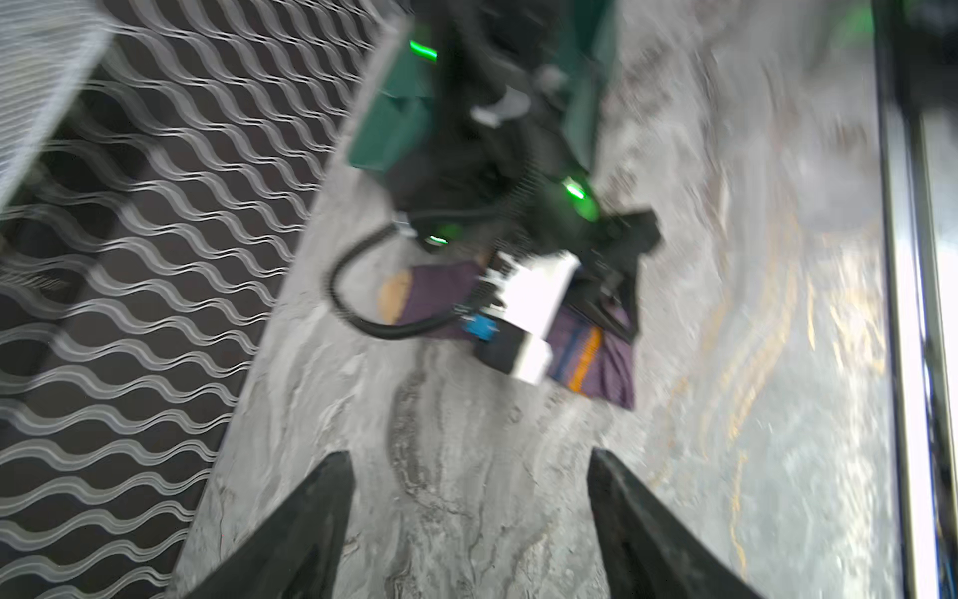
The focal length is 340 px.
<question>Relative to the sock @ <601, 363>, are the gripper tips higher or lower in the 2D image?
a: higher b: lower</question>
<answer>b</answer>
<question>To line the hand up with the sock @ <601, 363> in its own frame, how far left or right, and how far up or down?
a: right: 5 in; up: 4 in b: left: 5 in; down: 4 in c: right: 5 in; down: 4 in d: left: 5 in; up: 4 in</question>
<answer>c</answer>
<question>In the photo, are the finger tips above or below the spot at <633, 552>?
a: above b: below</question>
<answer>a</answer>
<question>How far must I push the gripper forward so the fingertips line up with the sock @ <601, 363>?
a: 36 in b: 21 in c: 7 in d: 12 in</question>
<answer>c</answer>
